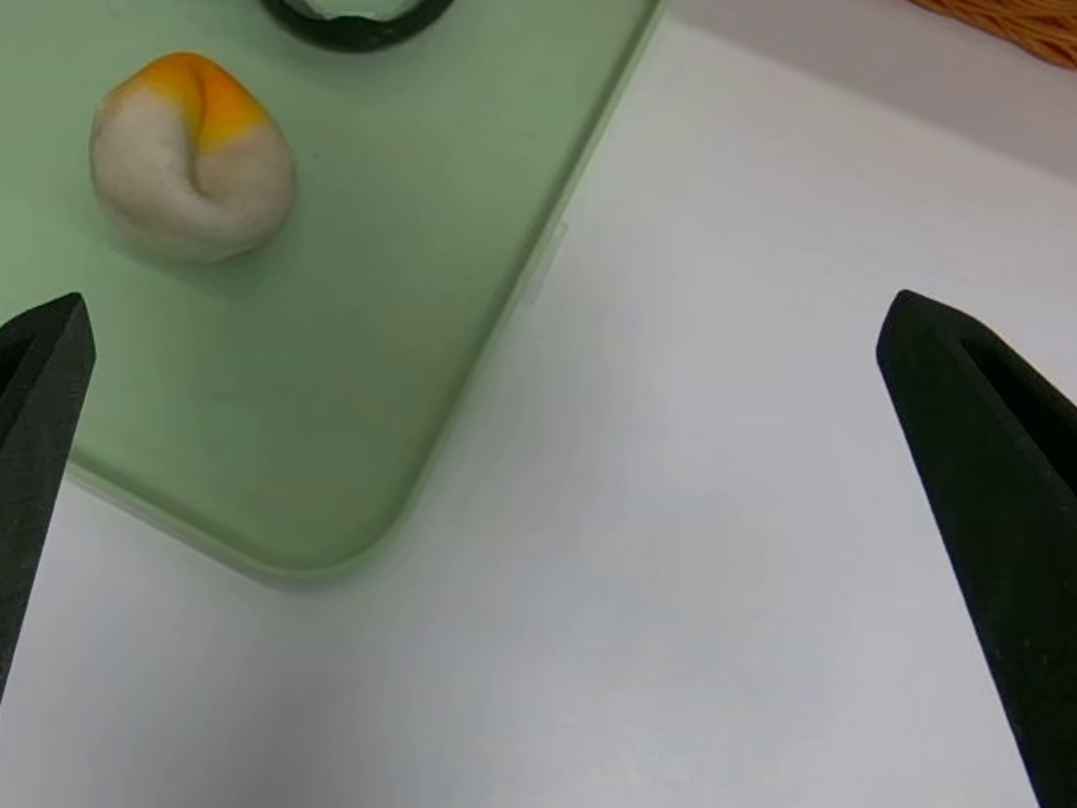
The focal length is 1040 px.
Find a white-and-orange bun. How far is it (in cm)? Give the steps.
Position in the image: (190, 155)
Endpoints: (113, 89), (263, 239)
Size in pixels = sqrt((263 - 113)**2 + (239 - 89)**2) = 212 px
Physical size ~ 5.9 cm
Depth = focal length * physical size / size in pixels = 1040 * 5.9 / 212 = 28.9 cm
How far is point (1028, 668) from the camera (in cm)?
8.9
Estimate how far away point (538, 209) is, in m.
0.332
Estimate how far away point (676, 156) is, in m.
0.337
